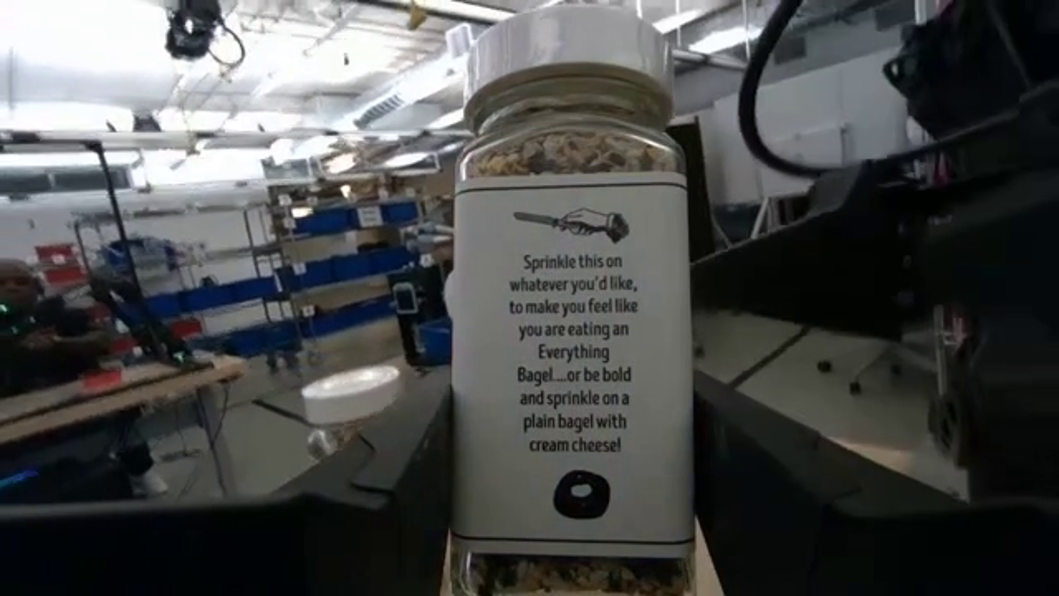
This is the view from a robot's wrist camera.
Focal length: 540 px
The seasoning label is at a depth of 9 cm.
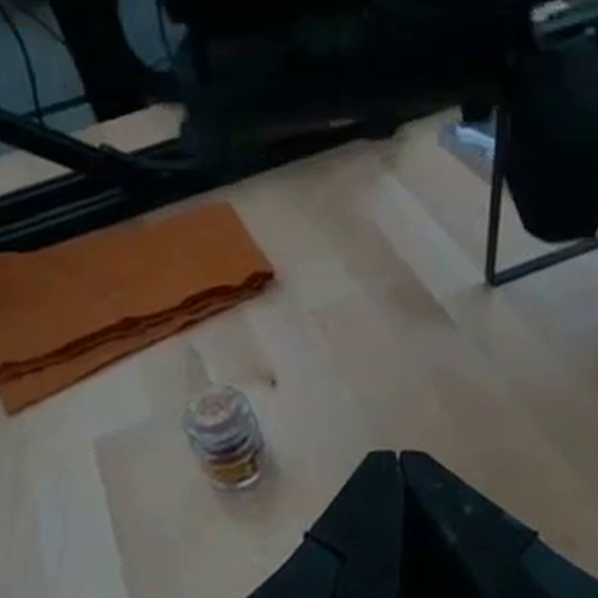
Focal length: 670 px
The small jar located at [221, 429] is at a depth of 37 cm.
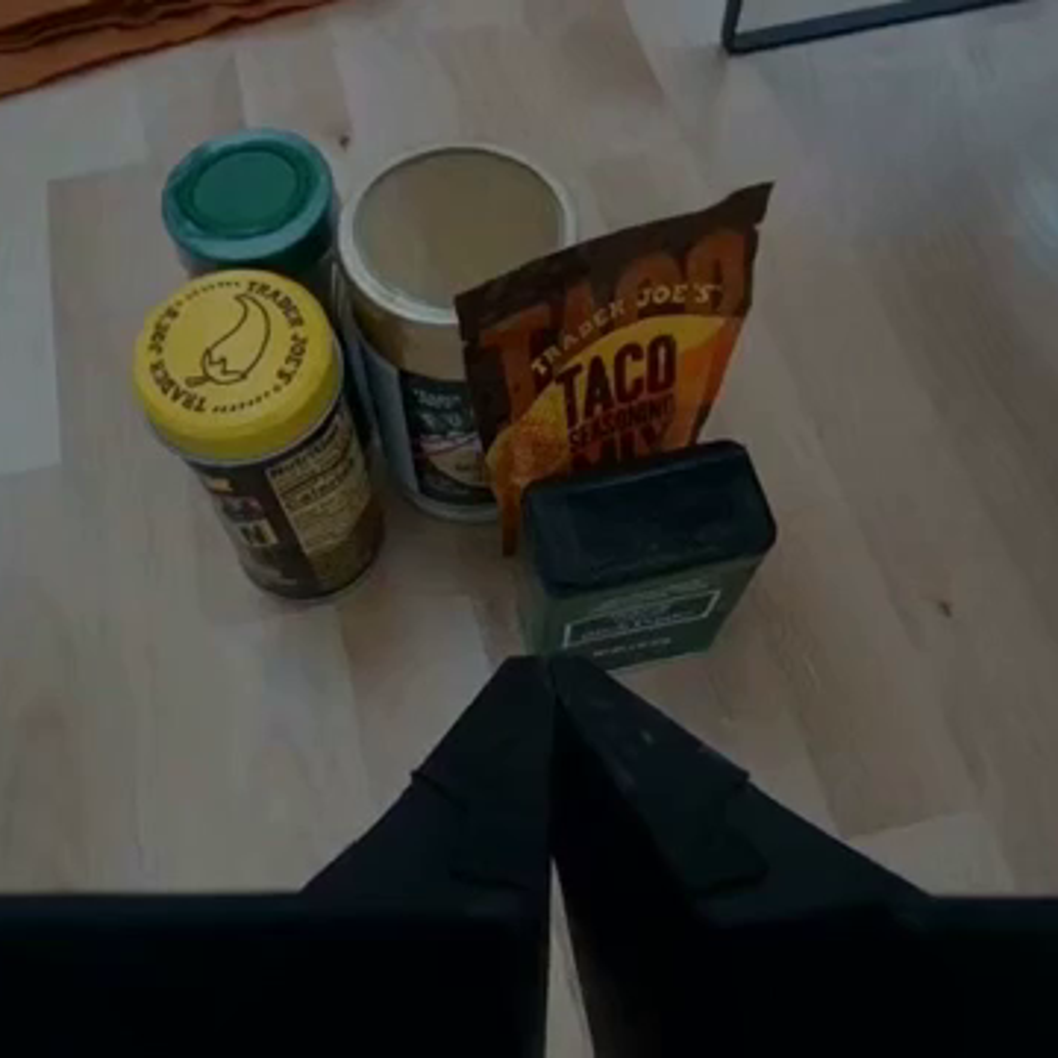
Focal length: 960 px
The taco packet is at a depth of 24 cm.
